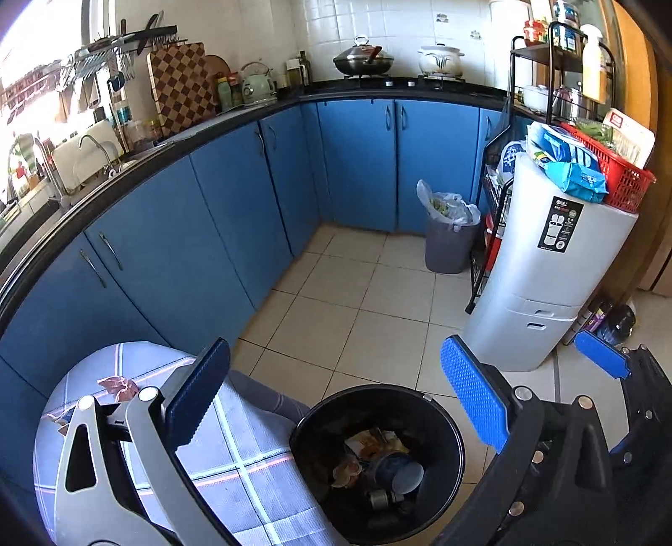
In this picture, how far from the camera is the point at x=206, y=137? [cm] 65.0 cm
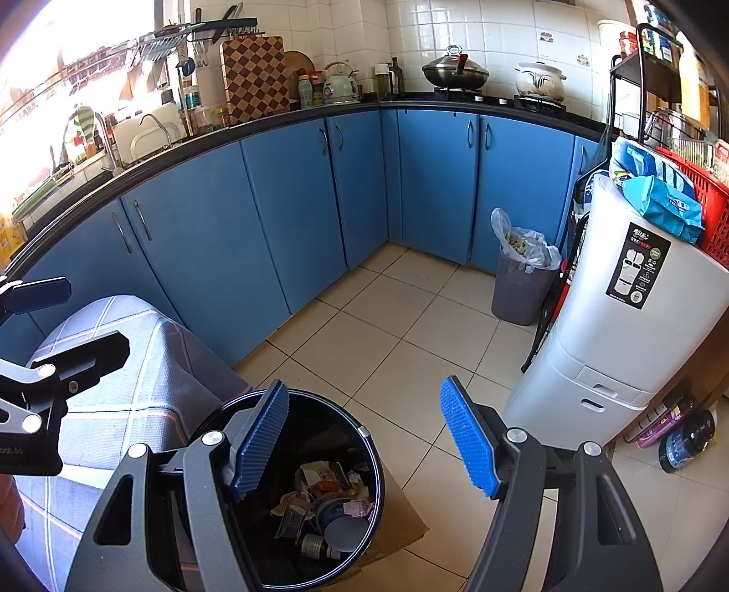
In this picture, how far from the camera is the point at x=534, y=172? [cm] 81.4 cm
